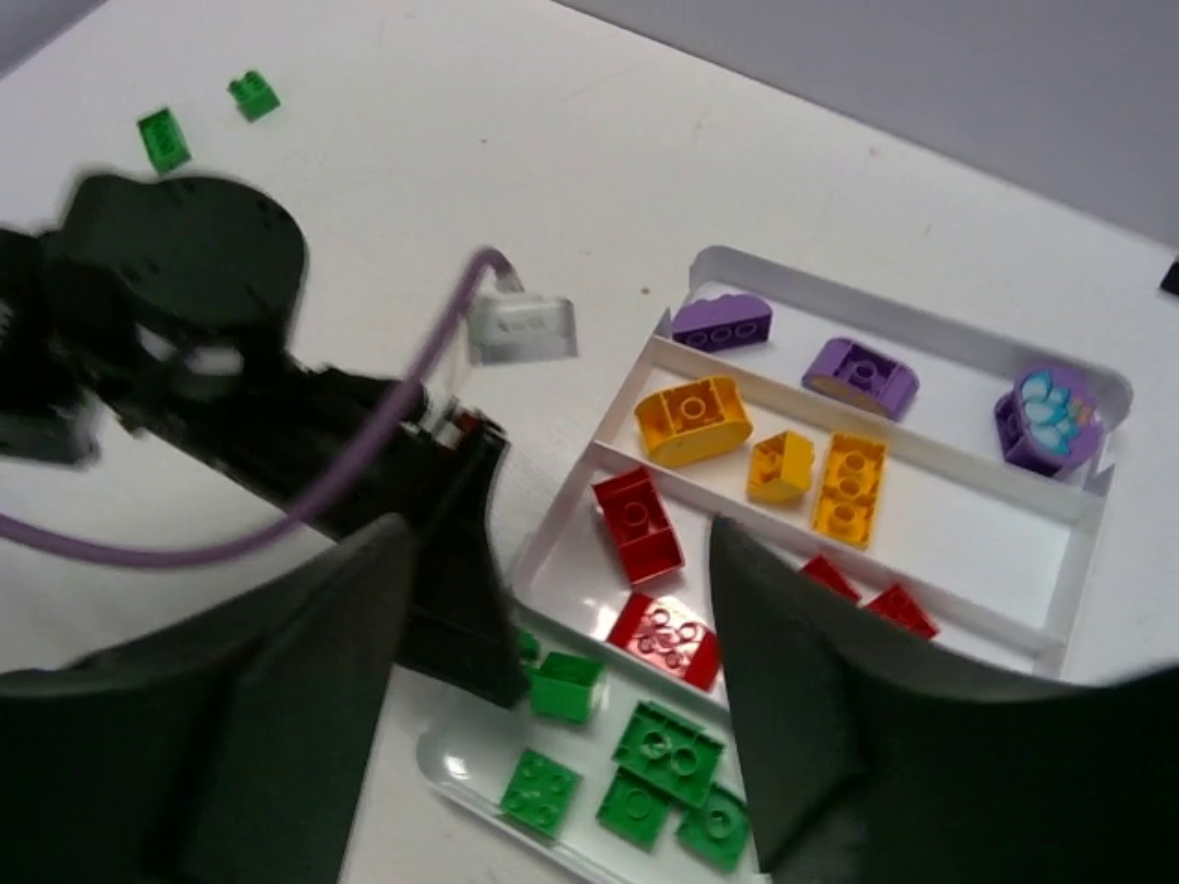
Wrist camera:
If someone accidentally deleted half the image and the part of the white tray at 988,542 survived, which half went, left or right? left
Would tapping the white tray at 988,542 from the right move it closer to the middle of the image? yes
